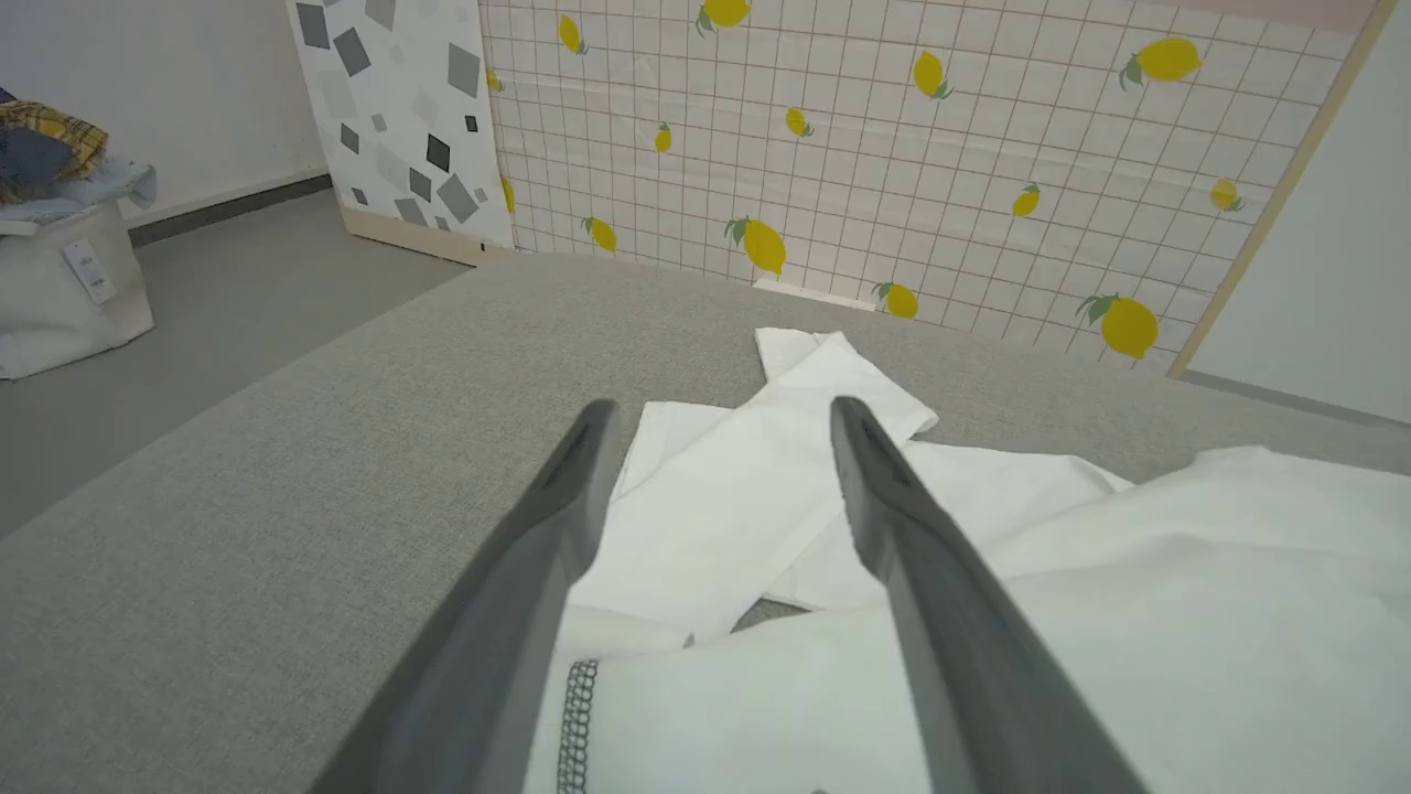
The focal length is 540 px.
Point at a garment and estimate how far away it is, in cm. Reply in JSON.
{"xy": [1102, 618], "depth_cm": 19.0}
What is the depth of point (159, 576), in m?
0.216
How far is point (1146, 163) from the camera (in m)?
0.685
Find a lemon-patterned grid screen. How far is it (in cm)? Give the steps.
Pixel: (881, 165)
Edge pixels: (492, 106), (1269, 200)
Apparent span = sqrt((1269 - 492)**2 + (200 - 106)**2) = 783 px
Real span ~ 120.7 cm
Depth = focal length * real span / apparent span = 540 * 120.7 / 783 = 83.2 cm
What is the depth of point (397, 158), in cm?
116.8
